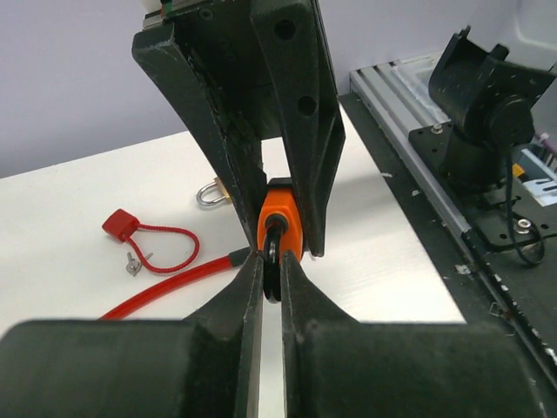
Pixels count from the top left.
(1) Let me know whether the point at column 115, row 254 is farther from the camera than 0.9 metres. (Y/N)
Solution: N.
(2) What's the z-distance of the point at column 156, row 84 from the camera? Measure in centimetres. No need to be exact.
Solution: Approx. 15 centimetres.
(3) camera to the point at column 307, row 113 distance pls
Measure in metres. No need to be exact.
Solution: Approx. 0.15 metres.
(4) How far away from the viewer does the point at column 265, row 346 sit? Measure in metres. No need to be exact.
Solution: Approx. 0.30 metres.
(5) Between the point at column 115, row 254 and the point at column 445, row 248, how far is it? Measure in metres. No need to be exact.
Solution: Approx. 0.38 metres.
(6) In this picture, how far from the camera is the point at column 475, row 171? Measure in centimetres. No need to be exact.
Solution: Approx. 34 centimetres.
